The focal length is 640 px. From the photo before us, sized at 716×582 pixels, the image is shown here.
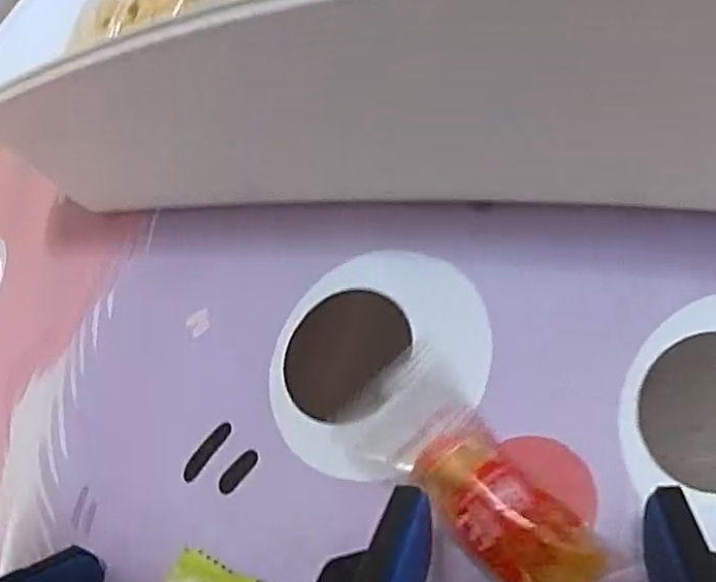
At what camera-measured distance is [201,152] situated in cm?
19.1

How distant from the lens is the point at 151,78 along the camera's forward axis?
0.520 ft

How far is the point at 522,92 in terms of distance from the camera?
0.417 feet

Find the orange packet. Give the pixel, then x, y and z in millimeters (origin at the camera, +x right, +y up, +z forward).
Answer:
(519, 527), at (31, -48, 119)

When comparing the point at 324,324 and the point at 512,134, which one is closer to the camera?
the point at 512,134

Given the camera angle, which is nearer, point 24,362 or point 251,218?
point 251,218

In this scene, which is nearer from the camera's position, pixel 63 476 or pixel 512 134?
pixel 512 134

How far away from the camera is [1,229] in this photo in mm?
323

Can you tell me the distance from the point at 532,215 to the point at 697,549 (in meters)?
0.110

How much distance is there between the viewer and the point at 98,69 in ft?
0.517

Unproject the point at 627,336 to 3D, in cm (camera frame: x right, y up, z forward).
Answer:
(6.6, -1.1, 14.6)

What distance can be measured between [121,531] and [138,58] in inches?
5.56

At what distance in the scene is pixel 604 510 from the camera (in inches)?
5.09

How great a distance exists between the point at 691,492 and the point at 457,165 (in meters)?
0.101

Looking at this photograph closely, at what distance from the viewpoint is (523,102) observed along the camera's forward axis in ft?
0.429

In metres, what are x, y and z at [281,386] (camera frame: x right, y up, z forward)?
(-0.023, -0.027, 0.184)

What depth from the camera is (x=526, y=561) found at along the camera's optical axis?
0.116 m
